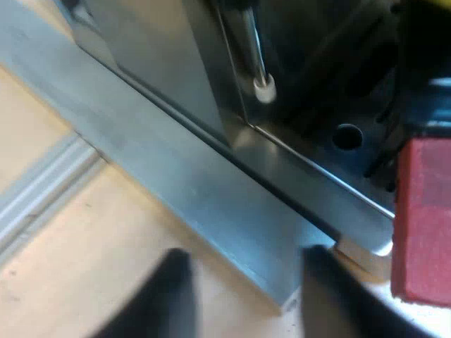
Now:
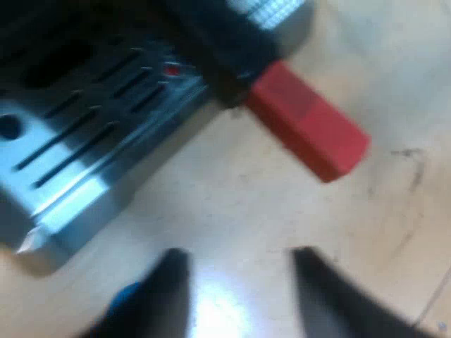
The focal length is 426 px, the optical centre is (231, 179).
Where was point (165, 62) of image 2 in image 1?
out of view
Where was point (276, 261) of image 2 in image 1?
out of view
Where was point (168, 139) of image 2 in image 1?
out of view
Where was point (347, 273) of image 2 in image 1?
on the gripper
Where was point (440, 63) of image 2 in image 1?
out of view
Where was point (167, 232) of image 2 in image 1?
out of view
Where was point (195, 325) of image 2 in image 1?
out of view
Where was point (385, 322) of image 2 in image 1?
on the gripper
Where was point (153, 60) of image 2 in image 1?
out of view
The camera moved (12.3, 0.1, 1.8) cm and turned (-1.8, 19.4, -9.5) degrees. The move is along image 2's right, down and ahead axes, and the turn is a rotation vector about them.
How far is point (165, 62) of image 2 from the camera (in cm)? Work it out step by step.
Match in image 1: out of view, so can't triangulate
Depth by eye ≈ 31.5 cm
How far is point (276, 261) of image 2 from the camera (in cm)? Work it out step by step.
Match in image 1: out of view, so can't triangulate
Depth by eye ≈ 34.3 cm
